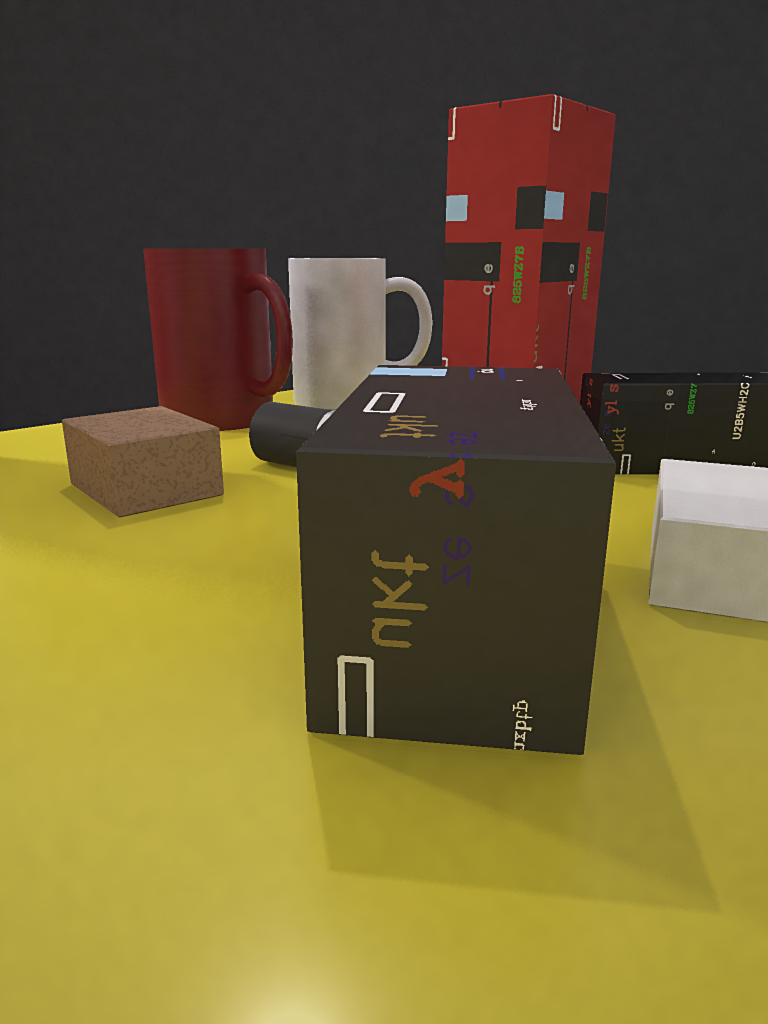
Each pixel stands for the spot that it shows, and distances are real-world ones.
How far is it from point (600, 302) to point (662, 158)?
62.5 centimetres

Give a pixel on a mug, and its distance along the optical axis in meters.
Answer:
[344, 325], 0.526 meters

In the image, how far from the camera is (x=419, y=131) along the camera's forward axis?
9.527ft

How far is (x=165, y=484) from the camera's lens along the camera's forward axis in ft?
1.090

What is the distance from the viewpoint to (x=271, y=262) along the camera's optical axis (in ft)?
9.717

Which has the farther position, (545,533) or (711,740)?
(711,740)

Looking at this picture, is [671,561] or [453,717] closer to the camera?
[453,717]

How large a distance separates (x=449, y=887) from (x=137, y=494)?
23.7 centimetres

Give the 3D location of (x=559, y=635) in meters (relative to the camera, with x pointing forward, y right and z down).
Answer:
(0.161, 0.038, 0.027)

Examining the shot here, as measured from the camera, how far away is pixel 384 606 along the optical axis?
16.5cm

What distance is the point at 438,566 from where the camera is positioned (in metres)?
0.160

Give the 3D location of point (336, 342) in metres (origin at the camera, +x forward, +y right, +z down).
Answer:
(0.530, -0.034, -0.122)

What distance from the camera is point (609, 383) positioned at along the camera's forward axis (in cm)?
37.1

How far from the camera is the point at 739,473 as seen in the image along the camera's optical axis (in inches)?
11.00

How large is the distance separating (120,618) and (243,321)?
0.277m

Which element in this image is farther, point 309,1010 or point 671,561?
point 671,561

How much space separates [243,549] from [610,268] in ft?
10.840

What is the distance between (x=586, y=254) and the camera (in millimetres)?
423
